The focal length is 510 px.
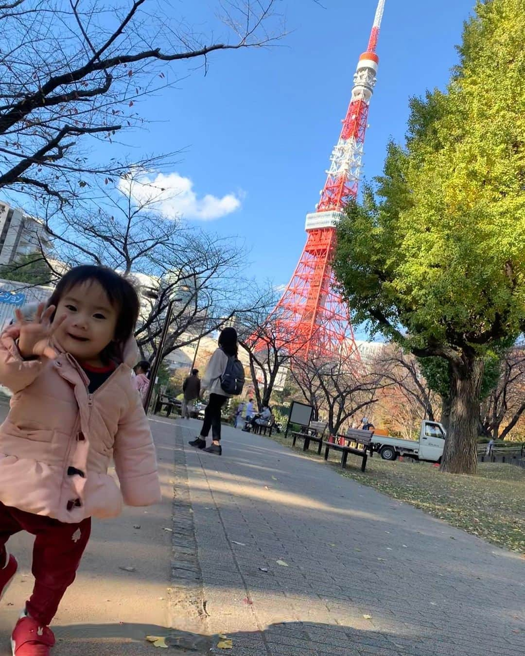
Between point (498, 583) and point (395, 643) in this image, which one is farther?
point (498, 583)

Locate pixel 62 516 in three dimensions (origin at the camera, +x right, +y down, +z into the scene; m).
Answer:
(-0.55, 0.52, 1.38)

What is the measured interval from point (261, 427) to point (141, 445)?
21149 mm

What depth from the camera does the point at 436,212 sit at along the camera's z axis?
1102 cm

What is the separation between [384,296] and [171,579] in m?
11.4

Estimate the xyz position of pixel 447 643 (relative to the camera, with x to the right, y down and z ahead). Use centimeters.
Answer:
(85, 144, 231)

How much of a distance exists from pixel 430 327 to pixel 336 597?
9693 mm

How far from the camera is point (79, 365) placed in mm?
1579

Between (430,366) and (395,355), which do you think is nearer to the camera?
(430,366)

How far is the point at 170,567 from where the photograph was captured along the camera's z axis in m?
2.46

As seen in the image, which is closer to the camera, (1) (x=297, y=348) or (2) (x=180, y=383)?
(1) (x=297, y=348)

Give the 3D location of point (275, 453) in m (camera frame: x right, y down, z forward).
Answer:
(0.29, 2.74, 11.07)

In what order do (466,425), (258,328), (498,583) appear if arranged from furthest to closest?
(258,328) > (466,425) > (498,583)

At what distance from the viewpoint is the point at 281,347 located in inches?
1070

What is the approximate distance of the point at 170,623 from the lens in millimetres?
1850

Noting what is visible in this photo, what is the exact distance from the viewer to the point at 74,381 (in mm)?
1503

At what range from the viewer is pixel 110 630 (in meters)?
1.71

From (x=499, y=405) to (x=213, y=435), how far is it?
2818cm

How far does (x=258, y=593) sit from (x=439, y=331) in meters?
10.2

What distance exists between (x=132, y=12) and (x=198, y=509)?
5.36 m

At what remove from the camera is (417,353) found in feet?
41.9

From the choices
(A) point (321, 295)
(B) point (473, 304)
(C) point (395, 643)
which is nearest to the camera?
(C) point (395, 643)

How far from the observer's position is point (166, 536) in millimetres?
2967
